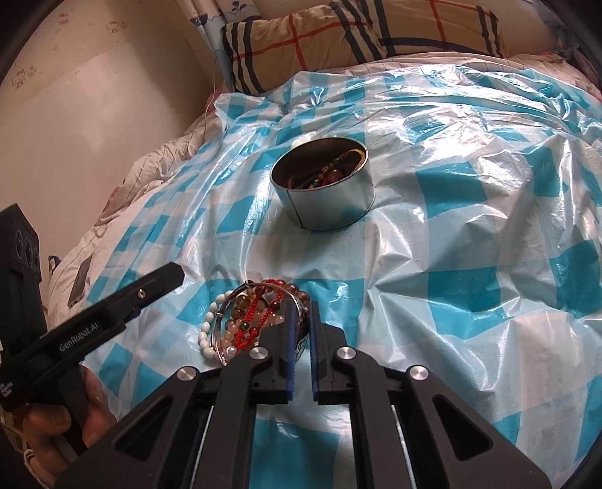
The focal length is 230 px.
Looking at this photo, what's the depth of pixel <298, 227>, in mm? approx. 232 mm
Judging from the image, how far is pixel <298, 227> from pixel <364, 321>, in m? approx. 0.124 m
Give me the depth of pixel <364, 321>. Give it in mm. approx. 139 mm
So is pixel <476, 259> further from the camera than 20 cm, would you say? no
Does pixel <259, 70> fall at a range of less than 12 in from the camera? no
